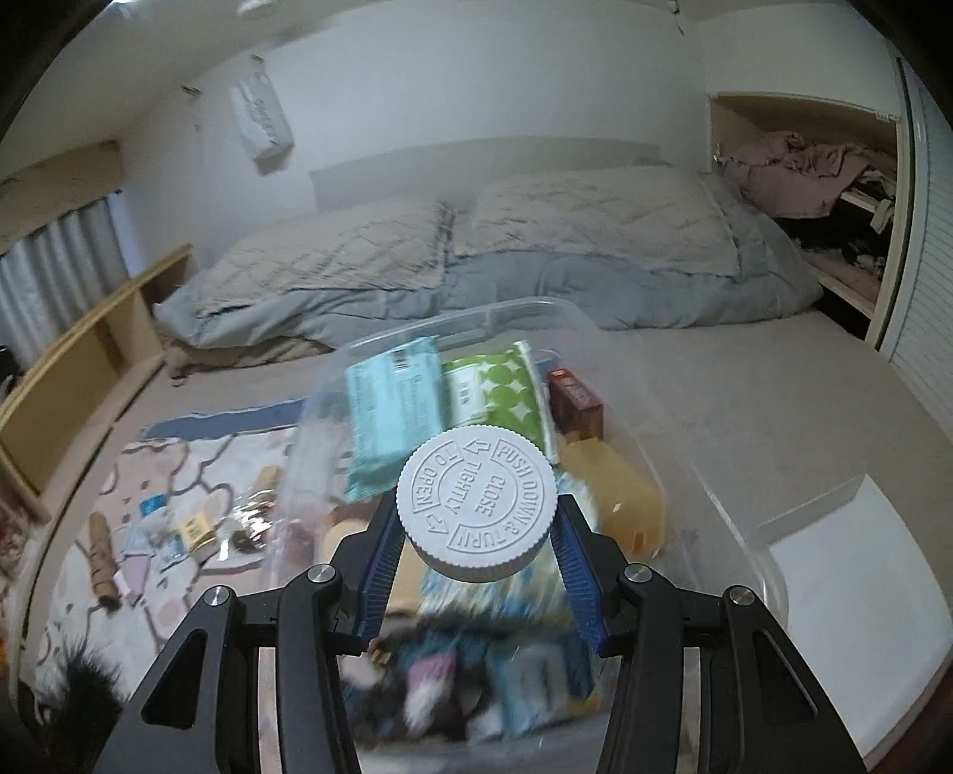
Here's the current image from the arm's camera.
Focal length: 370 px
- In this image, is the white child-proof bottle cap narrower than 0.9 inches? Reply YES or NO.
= NO.
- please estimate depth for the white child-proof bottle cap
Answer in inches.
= 4.0
